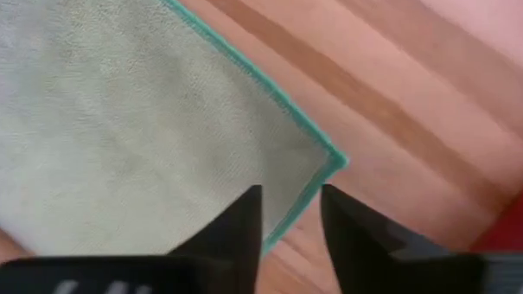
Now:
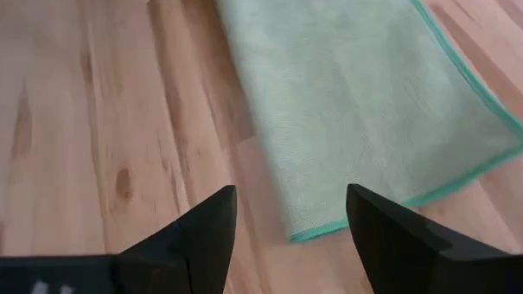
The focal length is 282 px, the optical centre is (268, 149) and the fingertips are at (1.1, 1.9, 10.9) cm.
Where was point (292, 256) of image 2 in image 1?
out of view
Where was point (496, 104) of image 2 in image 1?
[291, 106]
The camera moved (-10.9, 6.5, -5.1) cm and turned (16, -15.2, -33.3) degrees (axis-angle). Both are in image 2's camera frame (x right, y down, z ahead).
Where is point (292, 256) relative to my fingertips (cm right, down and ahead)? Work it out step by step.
Match in image 1: out of view, so can't triangulate
Depth by eye: about 22.0 cm
Right of the camera = (x - centre x) * depth / focal length = (292 - 268) * 22.0 / 282 = 1.9 cm
Down from the camera = (y - centre y) * depth / focal length = (256 - 149) * 22.0 / 282 = 8.3 cm
From the fingertips = (right, down, depth) - fingertips = (1.9, 8.3, 22.0) - (1.1, 1.9, 10.9) = (0.8, 6.4, 11.1) cm
Between the fingers? no
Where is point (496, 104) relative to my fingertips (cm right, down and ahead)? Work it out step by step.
Match in image 1: (291, 106)
Lens distortion: small
Corrected for the turn = (291, 106) rotated by (-16, 15.2, 33.3) degrees = (365, 225)
Disparity in x = 365 - 496 = -131 px
Pixels from centre = 365 - 268 = 97 px
Depth = (focal length * move right - pixels from centre * move ahead) / disparity = (282 * (-10.9) - 97 * (-5.1)) / (-131) = (-3073.8 - (-494.7)) / (-131) = -2579.1 / (-131) = 19.7 cm
Right of the camera: about 16.2 cm
Down from the camera: about -3.2 cm
From the fingertips = (right, down, depth) - fingertips = (16.2, -3.2, 19.7) - (1.1, 1.9, 10.9) = (15.1, -5.1, 8.8) cm
Between the fingers? no
